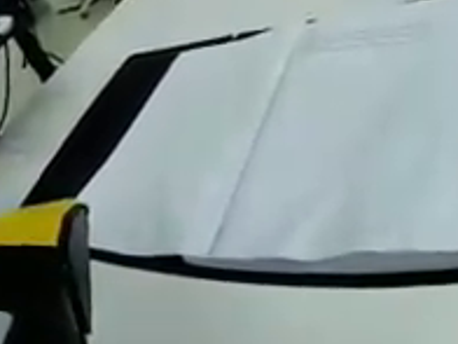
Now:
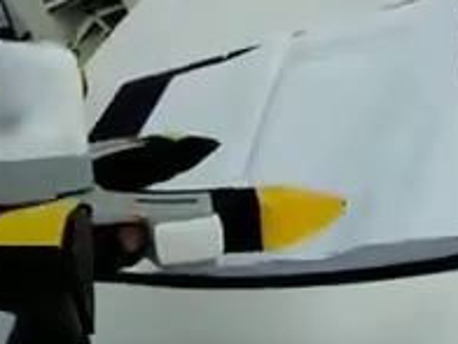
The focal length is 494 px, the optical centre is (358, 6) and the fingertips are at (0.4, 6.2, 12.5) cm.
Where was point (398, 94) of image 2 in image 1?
[408, 94]
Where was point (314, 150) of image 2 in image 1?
[319, 146]
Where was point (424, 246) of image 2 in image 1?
[424, 258]
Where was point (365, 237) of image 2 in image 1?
[365, 243]
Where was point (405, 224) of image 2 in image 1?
[406, 232]
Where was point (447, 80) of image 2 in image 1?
out of view
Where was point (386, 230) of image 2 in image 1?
[387, 237]
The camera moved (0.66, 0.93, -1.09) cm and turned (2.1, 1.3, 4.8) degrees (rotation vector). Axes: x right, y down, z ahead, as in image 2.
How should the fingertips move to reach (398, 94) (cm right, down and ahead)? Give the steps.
In image 1: (408, 94)
Lens distortion: small
Without the rotation = (408, 94) rotated by (-2.1, -1.3, -4.8) degrees = (405, 109)
Disparity in y = 109 − 94 = 15 px
Pixels from centre = 109 − 6 = 103 px
Depth = (focal length × move down − pixels from centre × move ahead) ÷ disparity = (494 × 0.93 − 103 × (-1.09)) ÷ 15 = (459.42 − (-112.27)) ÷ 15 = 571.69 ÷ 15 = 38.1 cm
Right of the camera = (x − centre x) × depth ÷ focal length = (398 − 358) × 38.1 ÷ 494 = 3.1 cm
Down from the camera = (y − centre y) × depth ÷ focal length = (94 − 6) × 38.1 ÷ 494 = 6.8 cm
Offset = (right, down, depth) − fingertips = (3.1, 6.8, 38.1) − (0.4, 6.2, 12.5) = (2.7, 0.6, 25.6) cm
Between the fingers? no
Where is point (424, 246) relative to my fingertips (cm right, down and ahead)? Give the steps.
In image 1: (424, 258)
Lens distortion: large, but it mostly cancels out here
Without the rotation = (424, 258) rotated by (-2.1, -1.3, -4.8) degrees = (436, 274)
Disparity in y = 274 − 246 = 28 px
Pixels from centre = 274 − 6 = 268 px
Depth = (focal length × move down − pixels from centre × move ahead) ÷ disparity = (494 × 0.93 − 268 × (-1.09)) ÷ 28 = (459.42 − (-292.12)) ÷ 28 = 751.54 ÷ 28 = 26.8 cm
Right of the camera ≈ 3.9 cm
Down from the camera ≈ 14.3 cm
Offset = (right, down, depth) − fingertips = (3.9, 14.3, 26.8) − (0.4, 6.2, 12.5) = (3.5, 8.1, 14.3) cm
Between the fingers? no
